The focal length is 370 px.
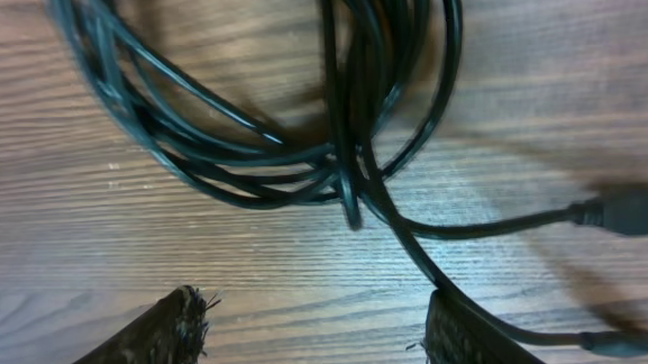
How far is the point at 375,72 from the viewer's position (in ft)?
0.43

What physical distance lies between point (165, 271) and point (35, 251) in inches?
3.43

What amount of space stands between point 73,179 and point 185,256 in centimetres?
7.1

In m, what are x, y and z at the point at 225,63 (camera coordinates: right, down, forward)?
(-0.040, -0.048, 0.147)

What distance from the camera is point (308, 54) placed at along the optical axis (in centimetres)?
14.0

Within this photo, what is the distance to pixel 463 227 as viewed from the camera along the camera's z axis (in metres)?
0.16

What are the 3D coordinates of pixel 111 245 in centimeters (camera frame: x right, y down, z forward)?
(-11.9, 3.5, 20.2)

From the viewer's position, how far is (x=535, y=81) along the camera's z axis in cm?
12.9

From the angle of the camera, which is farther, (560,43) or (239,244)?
(239,244)

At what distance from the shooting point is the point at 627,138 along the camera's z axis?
131mm

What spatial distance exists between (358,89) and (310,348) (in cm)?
14.9

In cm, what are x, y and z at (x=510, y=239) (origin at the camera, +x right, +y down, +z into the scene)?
(7.9, 2.5, 15.6)

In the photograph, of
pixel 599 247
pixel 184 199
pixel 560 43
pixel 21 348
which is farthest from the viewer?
pixel 21 348

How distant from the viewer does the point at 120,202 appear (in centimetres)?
18.8

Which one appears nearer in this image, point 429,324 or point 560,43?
point 429,324

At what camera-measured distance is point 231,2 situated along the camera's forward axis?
13.7 cm

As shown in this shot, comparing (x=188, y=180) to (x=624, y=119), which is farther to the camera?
(x=188, y=180)

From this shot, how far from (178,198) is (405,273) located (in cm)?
11.7

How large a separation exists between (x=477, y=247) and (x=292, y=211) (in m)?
0.08

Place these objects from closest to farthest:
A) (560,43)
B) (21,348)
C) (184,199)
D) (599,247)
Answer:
(560,43) < (599,247) < (184,199) < (21,348)

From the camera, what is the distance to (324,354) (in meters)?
0.21

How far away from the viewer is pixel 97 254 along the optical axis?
0.21m

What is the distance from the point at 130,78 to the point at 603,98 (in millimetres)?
184
